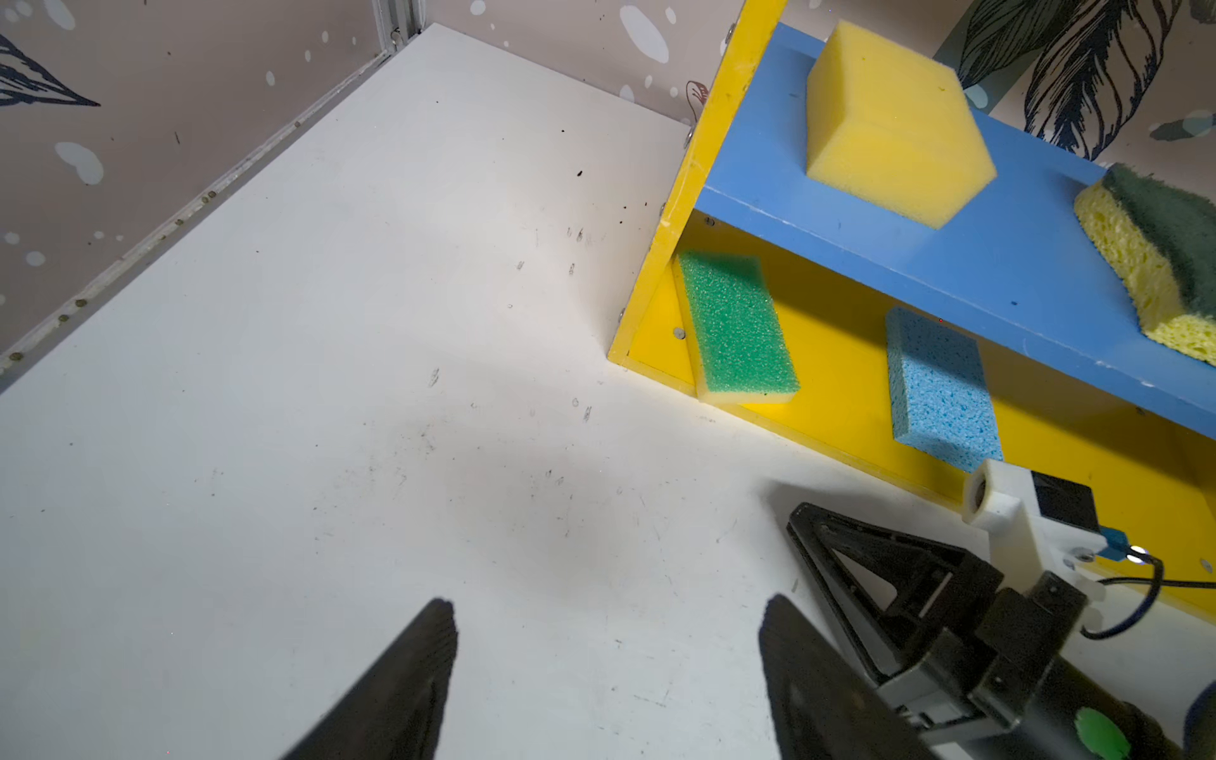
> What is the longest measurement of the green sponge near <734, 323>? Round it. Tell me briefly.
It's about 11 centimetres long.
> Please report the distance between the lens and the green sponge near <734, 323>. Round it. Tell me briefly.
30 centimetres.
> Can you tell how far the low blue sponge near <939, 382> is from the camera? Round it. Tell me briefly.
33 centimetres.
